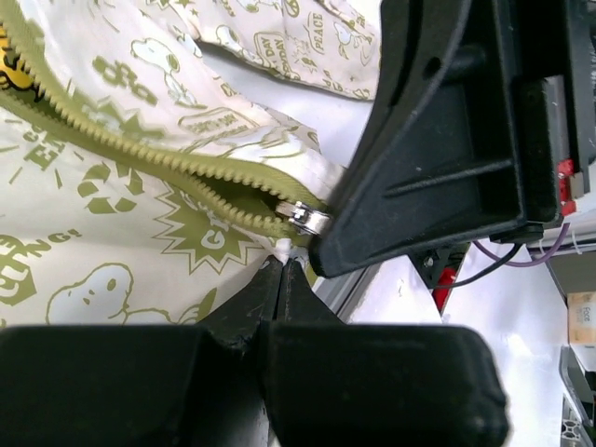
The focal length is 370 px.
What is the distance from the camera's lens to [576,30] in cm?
12.2

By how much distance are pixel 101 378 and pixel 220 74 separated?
0.306 m

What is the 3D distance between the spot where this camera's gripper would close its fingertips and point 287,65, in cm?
25.1

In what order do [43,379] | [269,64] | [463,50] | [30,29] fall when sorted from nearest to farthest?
1. [43,379]
2. [463,50]
3. [30,29]
4. [269,64]

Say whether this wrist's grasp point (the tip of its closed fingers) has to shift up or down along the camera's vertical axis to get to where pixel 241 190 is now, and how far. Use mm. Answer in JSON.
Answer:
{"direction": "up", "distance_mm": 32}

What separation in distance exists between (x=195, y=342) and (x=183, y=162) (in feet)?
0.416

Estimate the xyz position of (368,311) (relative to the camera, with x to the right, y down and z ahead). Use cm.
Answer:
(7.0, 8.4, 36.5)

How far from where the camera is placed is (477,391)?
0.099ft

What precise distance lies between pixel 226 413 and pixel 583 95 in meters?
0.151

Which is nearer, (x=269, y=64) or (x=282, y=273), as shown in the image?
(x=282, y=273)

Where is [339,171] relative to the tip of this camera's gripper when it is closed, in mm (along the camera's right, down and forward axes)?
(24, -40, 6)

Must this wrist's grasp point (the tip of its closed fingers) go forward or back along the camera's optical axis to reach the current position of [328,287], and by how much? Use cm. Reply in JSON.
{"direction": "forward", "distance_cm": 19.9}

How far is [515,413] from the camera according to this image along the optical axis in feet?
1.759

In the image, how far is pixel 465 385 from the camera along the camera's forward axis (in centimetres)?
3.0

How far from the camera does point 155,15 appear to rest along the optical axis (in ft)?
0.813

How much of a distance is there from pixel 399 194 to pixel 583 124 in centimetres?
6.9

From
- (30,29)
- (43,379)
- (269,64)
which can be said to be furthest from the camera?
(269,64)

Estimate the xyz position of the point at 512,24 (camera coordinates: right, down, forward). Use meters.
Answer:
(0.073, -0.069, 0.124)

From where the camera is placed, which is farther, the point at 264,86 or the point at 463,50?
the point at 264,86

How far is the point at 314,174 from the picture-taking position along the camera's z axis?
14.6 cm

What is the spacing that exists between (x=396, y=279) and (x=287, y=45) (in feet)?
0.887

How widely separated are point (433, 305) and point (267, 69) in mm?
331

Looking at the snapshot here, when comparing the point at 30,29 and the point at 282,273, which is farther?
the point at 30,29

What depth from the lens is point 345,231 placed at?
0.419 ft

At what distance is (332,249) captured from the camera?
0.128 m

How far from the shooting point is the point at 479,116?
0.137 metres

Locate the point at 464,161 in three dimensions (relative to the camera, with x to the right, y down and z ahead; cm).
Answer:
(6.4, -2.5, 14.0)
